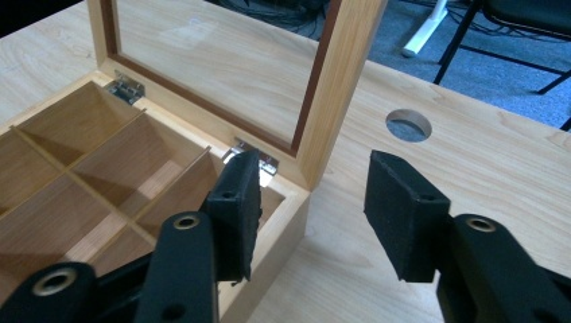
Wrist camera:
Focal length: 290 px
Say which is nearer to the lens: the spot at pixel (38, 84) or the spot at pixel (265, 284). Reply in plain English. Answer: That's the spot at pixel (265, 284).
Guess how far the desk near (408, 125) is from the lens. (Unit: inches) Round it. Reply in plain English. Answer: It's 14 in away.
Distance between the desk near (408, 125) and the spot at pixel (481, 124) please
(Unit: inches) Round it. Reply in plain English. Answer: Best guess: 3 in.
